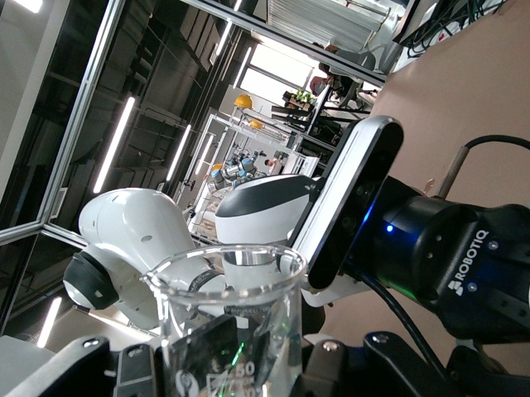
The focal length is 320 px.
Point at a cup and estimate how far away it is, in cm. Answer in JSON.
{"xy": [228, 299], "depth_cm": 9.2}
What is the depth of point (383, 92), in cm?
127.9
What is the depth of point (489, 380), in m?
0.156
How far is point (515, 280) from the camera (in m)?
0.162
